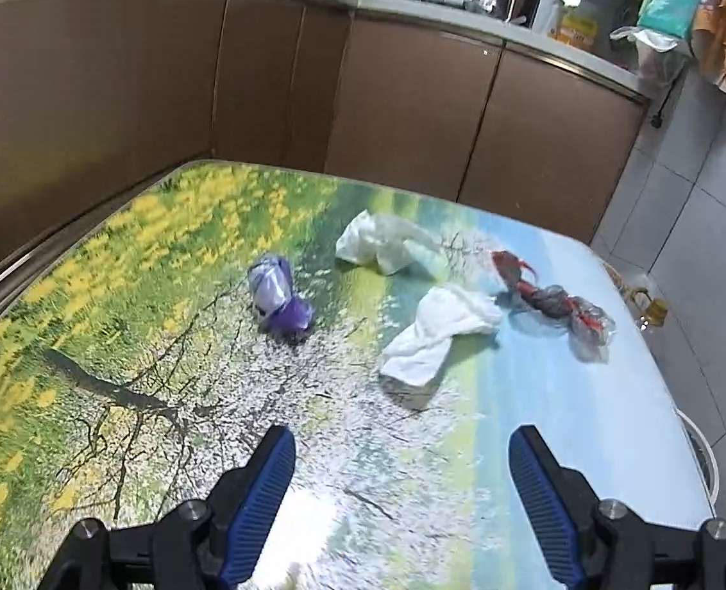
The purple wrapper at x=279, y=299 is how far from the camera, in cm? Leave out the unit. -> 25.7
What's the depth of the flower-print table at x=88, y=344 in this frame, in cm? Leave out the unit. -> 22.7
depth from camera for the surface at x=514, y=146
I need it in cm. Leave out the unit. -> 104.3
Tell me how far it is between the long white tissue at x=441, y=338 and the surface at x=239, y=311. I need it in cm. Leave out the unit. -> 14.5
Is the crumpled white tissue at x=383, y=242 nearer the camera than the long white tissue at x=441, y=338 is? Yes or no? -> no
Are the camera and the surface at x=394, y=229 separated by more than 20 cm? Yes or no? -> yes
